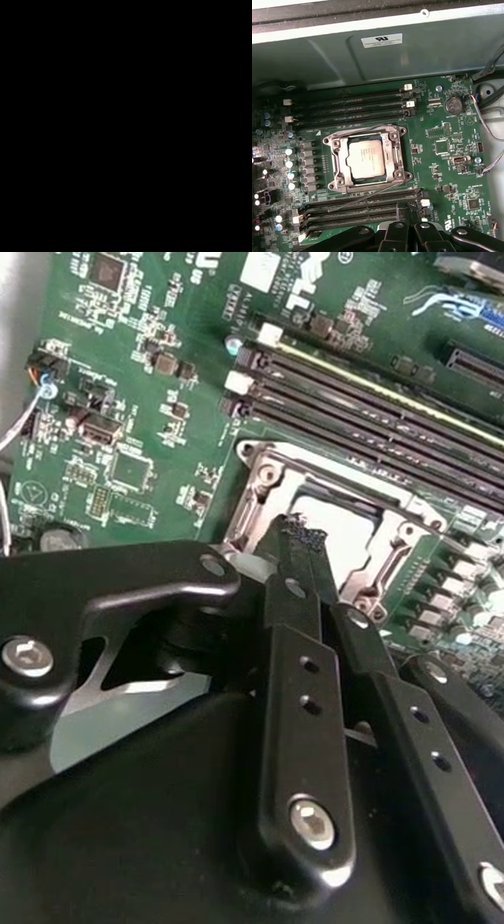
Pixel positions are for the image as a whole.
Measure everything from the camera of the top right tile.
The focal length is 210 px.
Query: Quick check: width of the cpu @ (367, 160) (centimeters)? No need to be exact. Say it as you would aloud.
Result: Four centimetres.
Query: Depth estimate for the cpu @ (367, 160), please. (Unit: centimeters) No need to be exact. Say it as you would aloud.
Result: Twenty-five centimetres.
